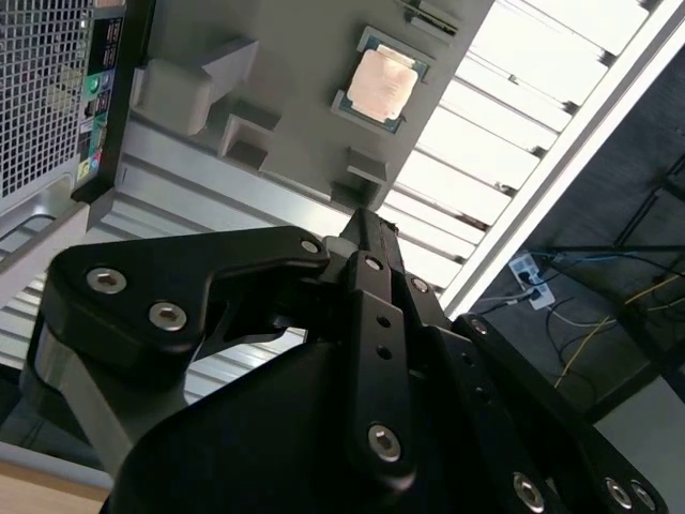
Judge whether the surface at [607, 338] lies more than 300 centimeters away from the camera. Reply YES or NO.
NO
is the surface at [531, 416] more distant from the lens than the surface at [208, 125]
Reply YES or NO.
NO
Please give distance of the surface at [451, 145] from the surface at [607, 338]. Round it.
153 centimeters
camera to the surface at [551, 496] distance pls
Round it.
7 centimeters
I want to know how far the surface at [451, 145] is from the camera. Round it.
35 centimeters
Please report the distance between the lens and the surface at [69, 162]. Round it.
30 centimeters
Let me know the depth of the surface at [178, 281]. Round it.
8 centimeters
